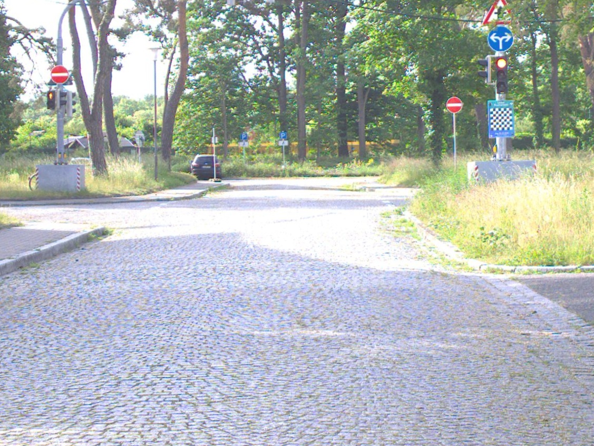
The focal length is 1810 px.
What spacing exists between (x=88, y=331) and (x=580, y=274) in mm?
8704

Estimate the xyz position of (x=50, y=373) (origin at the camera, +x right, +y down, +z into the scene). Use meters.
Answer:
(-1.70, 1.03, 12.50)

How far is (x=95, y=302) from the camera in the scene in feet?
59.6

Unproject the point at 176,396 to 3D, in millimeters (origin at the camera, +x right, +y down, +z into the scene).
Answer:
(-746, 1060, 11198)

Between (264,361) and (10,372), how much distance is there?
180 centimetres

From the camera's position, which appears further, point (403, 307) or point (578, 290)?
point (578, 290)

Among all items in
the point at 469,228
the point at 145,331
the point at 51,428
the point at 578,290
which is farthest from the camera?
the point at 469,228

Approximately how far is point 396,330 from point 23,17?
165 ft

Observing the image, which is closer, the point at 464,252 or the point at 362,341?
the point at 362,341

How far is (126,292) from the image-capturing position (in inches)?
768

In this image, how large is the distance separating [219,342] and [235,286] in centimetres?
562

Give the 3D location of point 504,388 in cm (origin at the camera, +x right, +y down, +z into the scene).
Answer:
(134, 106, 1164)

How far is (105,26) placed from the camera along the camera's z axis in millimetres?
78536

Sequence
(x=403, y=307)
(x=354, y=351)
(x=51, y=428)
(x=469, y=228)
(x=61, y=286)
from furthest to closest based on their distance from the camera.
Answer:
(x=469, y=228) > (x=61, y=286) > (x=403, y=307) > (x=354, y=351) > (x=51, y=428)

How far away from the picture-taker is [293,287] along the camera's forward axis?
63.9 ft

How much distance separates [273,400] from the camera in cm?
1093

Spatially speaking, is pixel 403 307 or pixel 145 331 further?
pixel 403 307

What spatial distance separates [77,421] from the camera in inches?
402

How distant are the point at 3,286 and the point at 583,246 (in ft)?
24.3

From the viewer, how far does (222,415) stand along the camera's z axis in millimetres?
10423

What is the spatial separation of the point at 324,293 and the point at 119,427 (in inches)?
349

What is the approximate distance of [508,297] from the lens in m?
19.1

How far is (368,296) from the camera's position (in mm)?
18430
